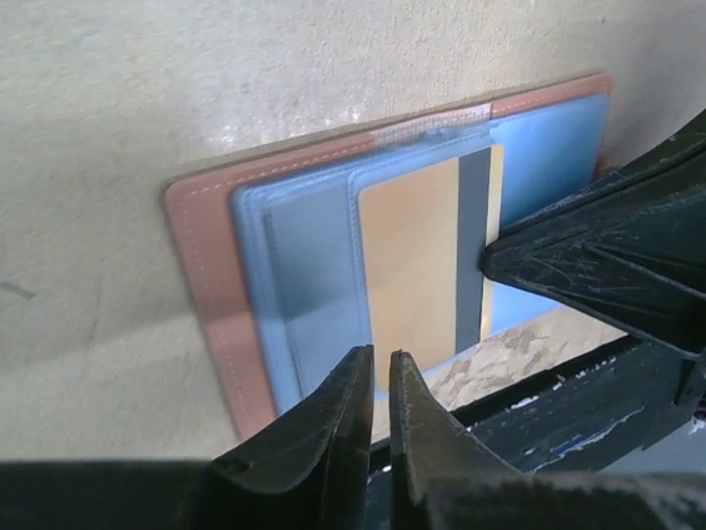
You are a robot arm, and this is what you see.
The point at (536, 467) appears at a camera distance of 0.315 m.
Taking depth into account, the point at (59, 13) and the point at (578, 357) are 0.279 m apart.
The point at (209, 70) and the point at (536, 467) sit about 0.290 m from each other.
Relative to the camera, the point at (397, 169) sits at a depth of 0.163 m.
